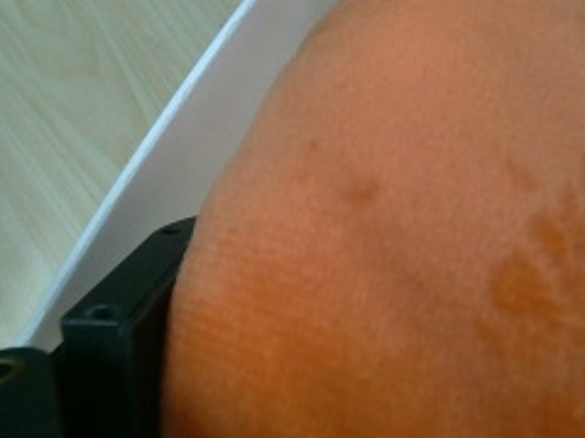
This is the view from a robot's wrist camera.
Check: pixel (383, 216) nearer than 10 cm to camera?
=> Yes.
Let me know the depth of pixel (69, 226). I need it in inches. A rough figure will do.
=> 10 in.
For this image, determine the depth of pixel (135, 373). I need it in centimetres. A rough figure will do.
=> 7 cm.
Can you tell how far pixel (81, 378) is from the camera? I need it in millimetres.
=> 70 mm.
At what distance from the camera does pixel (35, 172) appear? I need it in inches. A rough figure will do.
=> 11 in.
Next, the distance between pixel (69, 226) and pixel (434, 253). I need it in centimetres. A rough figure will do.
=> 23 cm.
